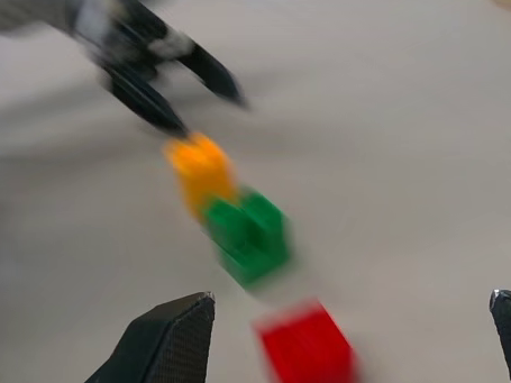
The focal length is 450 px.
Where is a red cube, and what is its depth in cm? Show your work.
Pixel: (310, 356)
Edge pixels: (273, 374), (348, 344)
Span in the image = sqrt((348 - 273)**2 + (374 - 344)**2) = 81 px
Actual span ~ 3.0 cm
Distance from the camera = focal length * actual span / span in the image = 450 * 3.0 / 81 = 16.7 cm
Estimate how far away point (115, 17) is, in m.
0.32
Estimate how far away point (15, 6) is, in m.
0.31
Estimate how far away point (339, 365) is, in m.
0.16
